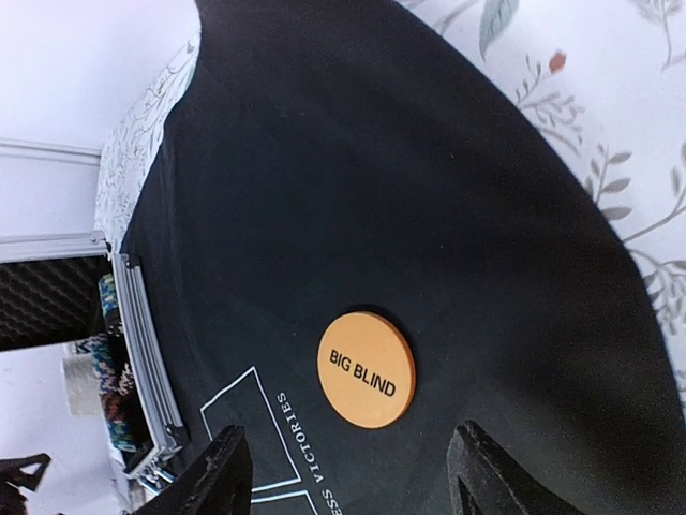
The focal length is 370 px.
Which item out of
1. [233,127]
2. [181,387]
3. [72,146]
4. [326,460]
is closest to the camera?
[326,460]

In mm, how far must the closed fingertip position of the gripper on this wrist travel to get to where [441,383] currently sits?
44

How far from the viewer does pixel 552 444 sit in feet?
0.300

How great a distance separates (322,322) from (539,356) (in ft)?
0.308

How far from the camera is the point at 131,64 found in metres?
0.338

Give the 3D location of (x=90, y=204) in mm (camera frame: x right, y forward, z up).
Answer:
(-534, 635, 107)

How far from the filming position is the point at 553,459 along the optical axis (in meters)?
0.091

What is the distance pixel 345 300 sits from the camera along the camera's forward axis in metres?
0.152

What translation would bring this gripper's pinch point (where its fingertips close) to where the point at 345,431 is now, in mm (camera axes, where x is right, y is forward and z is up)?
(-1, 57, -26)

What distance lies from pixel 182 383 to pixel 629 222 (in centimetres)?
30.9

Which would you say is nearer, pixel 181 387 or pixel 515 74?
pixel 515 74

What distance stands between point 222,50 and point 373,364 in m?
0.226

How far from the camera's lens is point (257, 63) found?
0.191m

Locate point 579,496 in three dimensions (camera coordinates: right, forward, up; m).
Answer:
(0.075, 0.082, -0.077)

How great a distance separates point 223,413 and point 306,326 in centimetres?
11.4

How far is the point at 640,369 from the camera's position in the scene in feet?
0.249

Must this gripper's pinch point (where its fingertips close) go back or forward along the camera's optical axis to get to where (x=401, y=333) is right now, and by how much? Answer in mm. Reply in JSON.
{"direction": "forward", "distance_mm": 40}

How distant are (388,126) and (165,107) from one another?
30.5cm

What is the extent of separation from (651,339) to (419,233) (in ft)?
0.276

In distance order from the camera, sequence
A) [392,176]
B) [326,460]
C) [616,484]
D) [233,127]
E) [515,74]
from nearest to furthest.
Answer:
[616,484] → [515,74] → [392,176] → [326,460] → [233,127]

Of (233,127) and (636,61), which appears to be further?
(233,127)

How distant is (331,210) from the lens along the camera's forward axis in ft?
0.515

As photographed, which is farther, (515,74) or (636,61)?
(515,74)

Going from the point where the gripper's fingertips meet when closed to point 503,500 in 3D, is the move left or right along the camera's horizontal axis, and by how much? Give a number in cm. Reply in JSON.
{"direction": "right", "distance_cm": 3.2}

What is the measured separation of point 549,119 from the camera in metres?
0.099

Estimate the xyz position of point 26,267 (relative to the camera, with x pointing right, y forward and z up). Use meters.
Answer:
(-0.326, 0.275, -0.012)

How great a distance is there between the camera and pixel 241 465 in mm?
90
